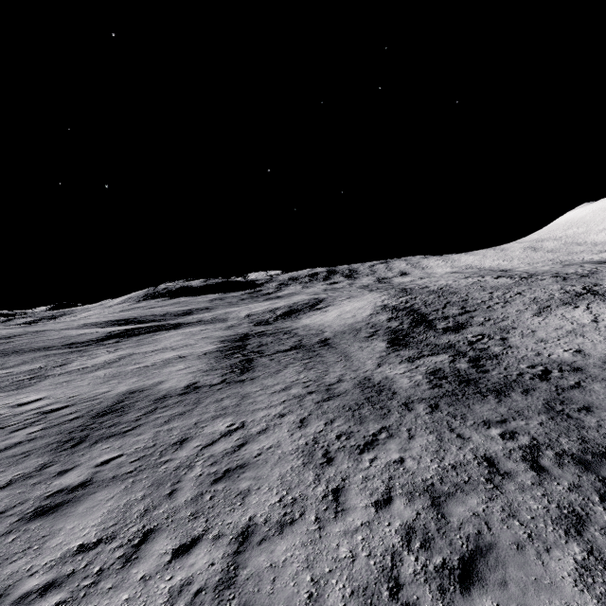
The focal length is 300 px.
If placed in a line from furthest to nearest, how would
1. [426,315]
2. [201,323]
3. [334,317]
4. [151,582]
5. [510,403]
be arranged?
[201,323], [334,317], [426,315], [510,403], [151,582]

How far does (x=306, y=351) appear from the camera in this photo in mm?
22594

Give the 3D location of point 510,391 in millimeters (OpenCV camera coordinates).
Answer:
(8617, 3671, 12562)

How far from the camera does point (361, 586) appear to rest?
15.9ft

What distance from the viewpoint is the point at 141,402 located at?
14.5m

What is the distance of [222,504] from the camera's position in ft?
23.2

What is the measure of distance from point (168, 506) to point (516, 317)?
30628 mm

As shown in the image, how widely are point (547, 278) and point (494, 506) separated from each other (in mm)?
50917

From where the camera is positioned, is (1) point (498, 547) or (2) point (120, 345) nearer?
(1) point (498, 547)

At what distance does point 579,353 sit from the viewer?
56.5 ft

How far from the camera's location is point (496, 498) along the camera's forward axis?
6.52 meters

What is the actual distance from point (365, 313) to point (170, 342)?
21.5m

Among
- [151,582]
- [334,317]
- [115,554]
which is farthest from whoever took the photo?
[334,317]

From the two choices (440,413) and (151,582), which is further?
(440,413)

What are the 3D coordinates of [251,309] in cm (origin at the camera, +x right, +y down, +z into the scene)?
(-948, 113, 5566)

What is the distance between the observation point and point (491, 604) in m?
4.44

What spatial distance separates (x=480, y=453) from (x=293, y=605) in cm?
615

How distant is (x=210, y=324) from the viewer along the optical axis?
44562 mm

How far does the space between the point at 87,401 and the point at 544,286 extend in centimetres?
4889

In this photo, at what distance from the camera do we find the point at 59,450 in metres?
10.5

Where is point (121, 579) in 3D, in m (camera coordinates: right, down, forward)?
(-3.20, 4.88, 5.34)

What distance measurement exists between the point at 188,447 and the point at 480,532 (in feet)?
27.0

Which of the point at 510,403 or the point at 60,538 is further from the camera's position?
the point at 510,403
